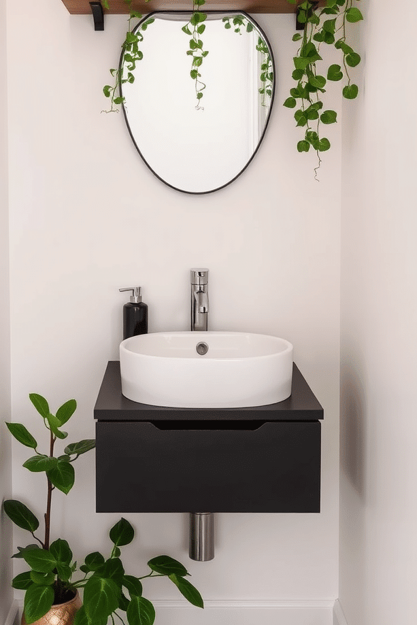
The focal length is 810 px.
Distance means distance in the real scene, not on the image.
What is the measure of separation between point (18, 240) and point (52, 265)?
0.39 feet

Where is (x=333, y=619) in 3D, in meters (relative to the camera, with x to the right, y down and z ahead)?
(0.35, 0.86, 2.39)

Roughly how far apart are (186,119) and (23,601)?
4.62 feet

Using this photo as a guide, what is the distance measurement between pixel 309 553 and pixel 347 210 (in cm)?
98

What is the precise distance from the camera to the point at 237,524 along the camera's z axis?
237 cm

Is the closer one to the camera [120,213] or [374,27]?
[374,27]

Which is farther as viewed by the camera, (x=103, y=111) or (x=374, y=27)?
(x=103, y=111)

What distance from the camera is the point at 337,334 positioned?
7.59 feet

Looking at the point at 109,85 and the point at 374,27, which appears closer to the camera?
the point at 374,27

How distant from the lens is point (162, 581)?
237 centimetres

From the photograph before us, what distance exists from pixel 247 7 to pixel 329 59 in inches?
10.7

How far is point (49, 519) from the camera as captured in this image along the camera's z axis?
2.19 metres

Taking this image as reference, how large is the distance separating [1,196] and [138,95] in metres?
0.47

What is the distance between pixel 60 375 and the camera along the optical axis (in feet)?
7.56

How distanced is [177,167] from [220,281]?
344 mm

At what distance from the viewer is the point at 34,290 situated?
89.2 inches

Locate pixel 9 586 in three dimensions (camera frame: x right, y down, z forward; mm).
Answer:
(-566, 776, 2348)

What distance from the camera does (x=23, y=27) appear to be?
215 centimetres

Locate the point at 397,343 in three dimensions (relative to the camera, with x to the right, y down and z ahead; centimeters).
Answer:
(39, 6, 171)

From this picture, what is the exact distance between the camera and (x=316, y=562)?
2.39m

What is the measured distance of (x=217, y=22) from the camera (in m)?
2.16
